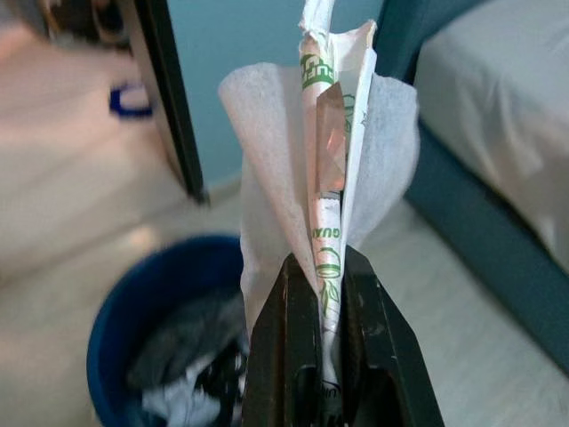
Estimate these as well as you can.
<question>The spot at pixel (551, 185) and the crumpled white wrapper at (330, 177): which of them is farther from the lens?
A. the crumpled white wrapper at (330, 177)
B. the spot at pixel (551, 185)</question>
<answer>B</answer>
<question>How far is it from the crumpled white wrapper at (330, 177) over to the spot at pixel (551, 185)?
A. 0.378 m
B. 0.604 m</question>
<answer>B</answer>
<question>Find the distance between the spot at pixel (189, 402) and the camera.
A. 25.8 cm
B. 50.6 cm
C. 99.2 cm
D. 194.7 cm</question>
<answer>B</answer>
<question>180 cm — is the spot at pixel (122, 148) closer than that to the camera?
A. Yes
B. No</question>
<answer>A</answer>
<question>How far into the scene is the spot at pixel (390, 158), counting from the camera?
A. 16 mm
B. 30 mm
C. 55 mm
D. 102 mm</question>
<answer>D</answer>
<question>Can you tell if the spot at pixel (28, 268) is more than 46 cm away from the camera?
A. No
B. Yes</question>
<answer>B</answer>
